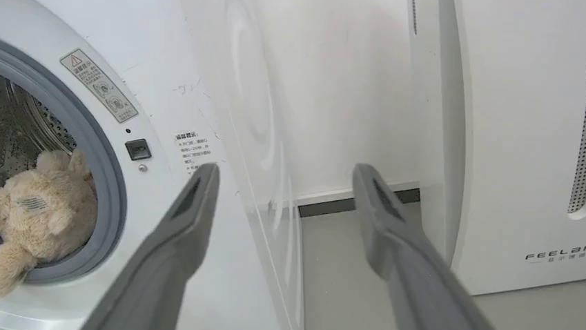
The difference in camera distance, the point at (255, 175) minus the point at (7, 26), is 156mm.
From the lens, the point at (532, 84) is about 452mm away.
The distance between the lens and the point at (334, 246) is 873mm.
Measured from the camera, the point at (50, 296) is 468mm away.
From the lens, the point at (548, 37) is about 427mm away.
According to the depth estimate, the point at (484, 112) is 472mm from the camera.
